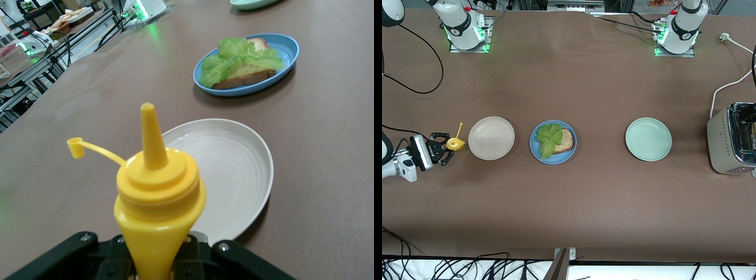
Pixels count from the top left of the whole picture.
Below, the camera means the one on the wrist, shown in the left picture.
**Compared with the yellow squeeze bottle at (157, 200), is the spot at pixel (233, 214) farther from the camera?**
Yes.

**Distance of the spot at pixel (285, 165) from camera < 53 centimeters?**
Yes.

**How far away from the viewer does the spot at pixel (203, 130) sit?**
34.6 centimeters.

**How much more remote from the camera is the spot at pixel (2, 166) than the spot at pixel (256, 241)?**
31.9 centimeters.

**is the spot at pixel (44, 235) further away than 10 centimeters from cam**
Yes.

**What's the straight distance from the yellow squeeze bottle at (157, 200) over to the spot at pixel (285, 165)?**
22.2 centimeters.

